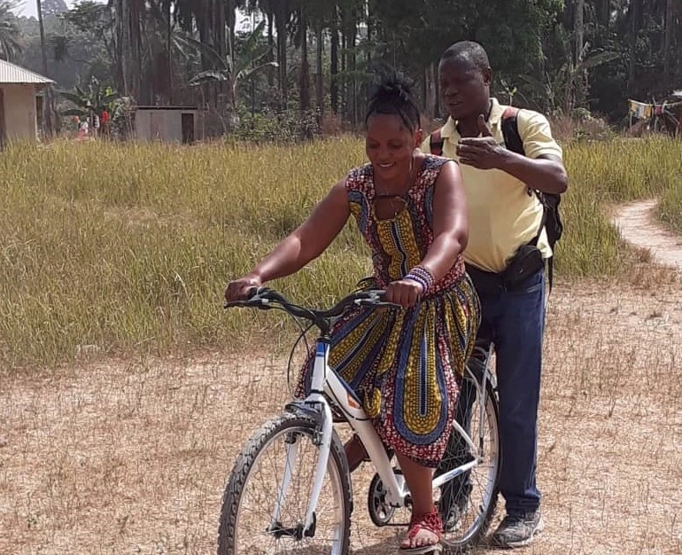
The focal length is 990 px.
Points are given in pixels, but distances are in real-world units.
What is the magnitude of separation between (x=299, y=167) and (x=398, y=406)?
10999mm

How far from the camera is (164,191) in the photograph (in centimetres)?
1235

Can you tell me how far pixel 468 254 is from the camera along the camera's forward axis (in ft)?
10.9

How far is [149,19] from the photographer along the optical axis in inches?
1676

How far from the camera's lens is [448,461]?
339cm

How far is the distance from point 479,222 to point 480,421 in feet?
2.33

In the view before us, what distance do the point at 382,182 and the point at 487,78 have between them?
1.94ft

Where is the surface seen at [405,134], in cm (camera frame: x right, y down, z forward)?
(18, -40, 279)

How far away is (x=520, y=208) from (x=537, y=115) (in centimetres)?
31

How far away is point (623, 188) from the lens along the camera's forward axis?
13305 mm

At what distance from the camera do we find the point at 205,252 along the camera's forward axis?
26.8 feet

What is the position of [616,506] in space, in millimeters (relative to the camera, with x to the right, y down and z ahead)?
(1089, 907, 3908)

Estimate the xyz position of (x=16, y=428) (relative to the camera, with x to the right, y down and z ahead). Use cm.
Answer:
(-165, 77, 500)

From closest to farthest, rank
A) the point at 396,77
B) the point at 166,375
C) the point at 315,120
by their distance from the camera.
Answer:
the point at 396,77, the point at 166,375, the point at 315,120

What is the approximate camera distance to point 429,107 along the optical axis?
33094 mm

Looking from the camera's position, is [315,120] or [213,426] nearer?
[213,426]

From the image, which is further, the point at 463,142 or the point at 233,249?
the point at 233,249

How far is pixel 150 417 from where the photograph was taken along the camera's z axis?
5129 mm

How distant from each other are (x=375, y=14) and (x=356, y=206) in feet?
104

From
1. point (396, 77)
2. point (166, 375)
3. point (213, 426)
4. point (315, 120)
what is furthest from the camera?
point (315, 120)

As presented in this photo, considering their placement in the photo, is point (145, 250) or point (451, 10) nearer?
point (145, 250)

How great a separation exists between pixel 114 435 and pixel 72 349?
1.57 m

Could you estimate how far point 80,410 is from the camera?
529cm
